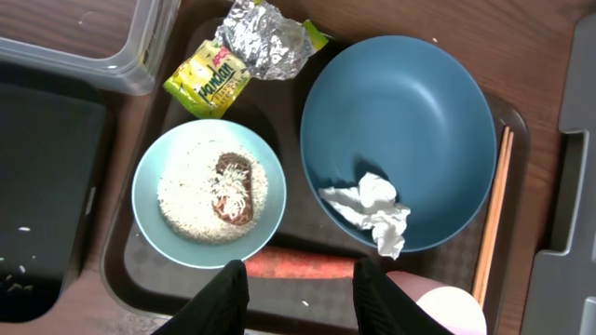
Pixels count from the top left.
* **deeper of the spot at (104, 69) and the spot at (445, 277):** The spot at (445, 277)
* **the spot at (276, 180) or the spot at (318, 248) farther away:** The spot at (318, 248)
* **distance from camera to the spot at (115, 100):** 275 mm
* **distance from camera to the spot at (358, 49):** 280 mm
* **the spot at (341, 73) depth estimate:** 291 mm
